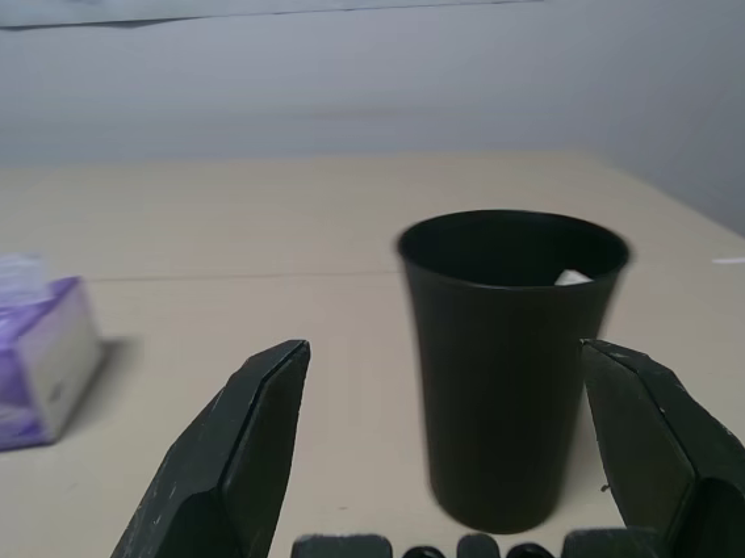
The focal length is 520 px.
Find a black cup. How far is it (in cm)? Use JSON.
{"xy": [510, 366], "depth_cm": 17.6}
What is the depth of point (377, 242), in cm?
55.1
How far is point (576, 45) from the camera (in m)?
1.046
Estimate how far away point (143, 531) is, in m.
0.069
